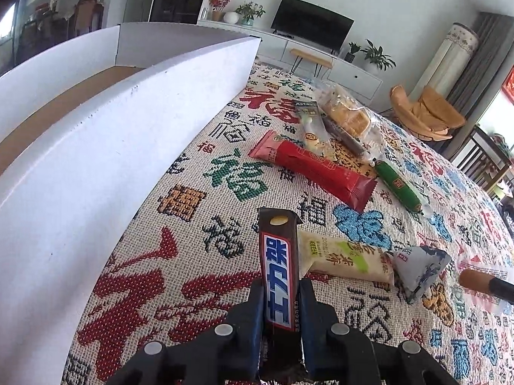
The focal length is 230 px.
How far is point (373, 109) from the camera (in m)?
2.400
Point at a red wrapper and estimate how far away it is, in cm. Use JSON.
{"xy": [316, 168], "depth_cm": 22.4}
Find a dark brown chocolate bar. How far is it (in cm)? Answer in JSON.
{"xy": [279, 268], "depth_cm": 11.5}
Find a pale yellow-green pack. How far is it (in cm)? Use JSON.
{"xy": [344, 257], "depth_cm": 17.8}
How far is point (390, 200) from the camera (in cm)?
28.8
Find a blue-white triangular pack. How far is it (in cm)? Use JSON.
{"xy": [419, 268], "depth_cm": 18.3}
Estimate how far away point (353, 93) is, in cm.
232.8
